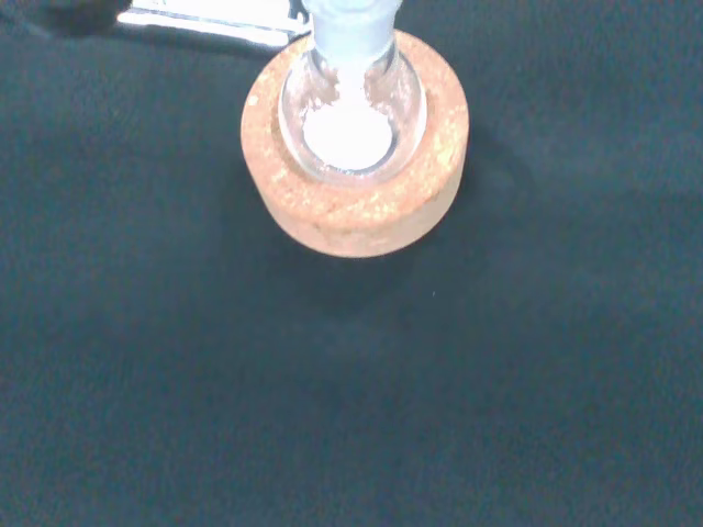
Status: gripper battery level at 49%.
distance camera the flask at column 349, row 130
Looks like 22.1 centimeters.
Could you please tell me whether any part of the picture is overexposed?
Yes, the white area inside the glass vessel and the shiny object at the top left are overexposed.
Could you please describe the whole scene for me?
A round, tan cork-like ring sits on a dark surface and holds a clear, rounded glass vessel that contains something bright white. Part of another shiny, clear object and something dark are visible at the top left. The rest of the surface looks mostly empty.
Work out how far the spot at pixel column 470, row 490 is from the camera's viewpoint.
I'd estimate 21.7 centimeters.
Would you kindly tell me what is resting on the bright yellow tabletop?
The surface is actually dark blue-grey, not yellow.
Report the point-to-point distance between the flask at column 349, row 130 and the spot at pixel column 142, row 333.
Looks like 10.4 centimeters.
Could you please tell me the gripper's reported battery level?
The gripper's battery level is reported as 49%.
